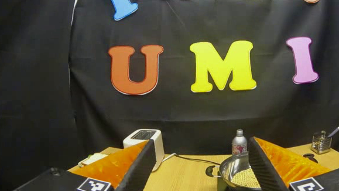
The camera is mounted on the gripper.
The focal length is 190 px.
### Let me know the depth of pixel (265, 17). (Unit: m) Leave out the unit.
0.848

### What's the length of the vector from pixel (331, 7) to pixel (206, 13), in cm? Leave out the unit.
79.6

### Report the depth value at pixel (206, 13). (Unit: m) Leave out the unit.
0.922

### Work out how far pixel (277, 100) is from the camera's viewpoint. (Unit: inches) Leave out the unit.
32.9

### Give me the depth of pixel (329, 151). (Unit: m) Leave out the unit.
0.540

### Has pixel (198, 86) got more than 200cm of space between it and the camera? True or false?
false

